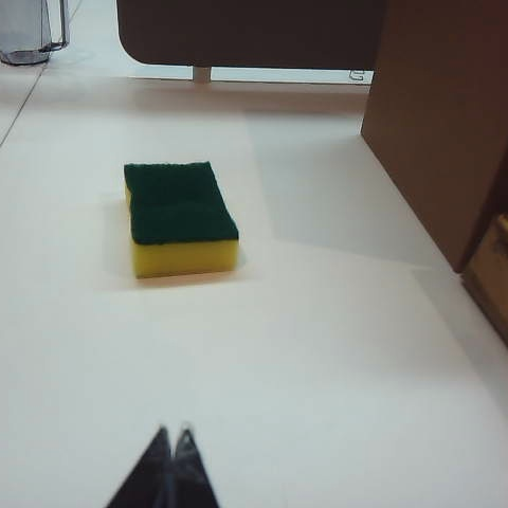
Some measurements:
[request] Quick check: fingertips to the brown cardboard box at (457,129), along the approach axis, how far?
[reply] 27.2 centimeters.
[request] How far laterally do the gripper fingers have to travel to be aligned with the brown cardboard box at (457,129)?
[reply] 17.1 centimeters to the right.
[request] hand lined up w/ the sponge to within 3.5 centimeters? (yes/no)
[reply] No.
